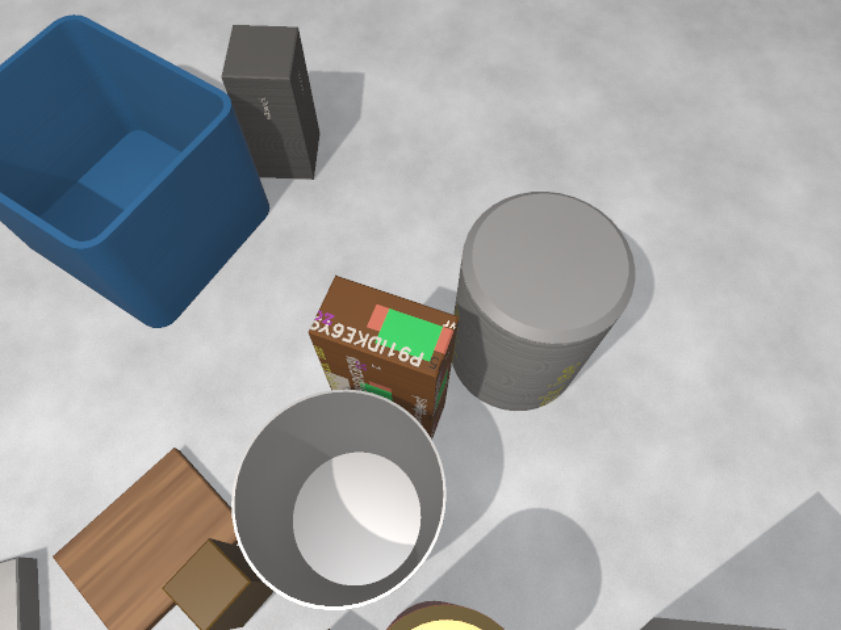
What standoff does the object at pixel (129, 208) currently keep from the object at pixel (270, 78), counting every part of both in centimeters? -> 1.0
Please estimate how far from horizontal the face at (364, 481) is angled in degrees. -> 0
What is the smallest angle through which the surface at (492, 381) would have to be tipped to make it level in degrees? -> 90
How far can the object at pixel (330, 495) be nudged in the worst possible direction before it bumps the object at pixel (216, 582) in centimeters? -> 0.8
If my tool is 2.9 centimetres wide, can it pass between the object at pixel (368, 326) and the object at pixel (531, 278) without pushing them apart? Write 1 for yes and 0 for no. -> 0
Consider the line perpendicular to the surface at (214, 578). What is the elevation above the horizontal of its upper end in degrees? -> 90
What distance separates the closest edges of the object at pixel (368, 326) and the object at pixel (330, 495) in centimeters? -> 0.5
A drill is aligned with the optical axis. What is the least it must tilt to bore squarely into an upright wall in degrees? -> 66
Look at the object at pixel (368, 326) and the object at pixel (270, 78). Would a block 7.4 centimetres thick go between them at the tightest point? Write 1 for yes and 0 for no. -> 1
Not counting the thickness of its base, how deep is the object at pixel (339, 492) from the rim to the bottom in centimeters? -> 8.3
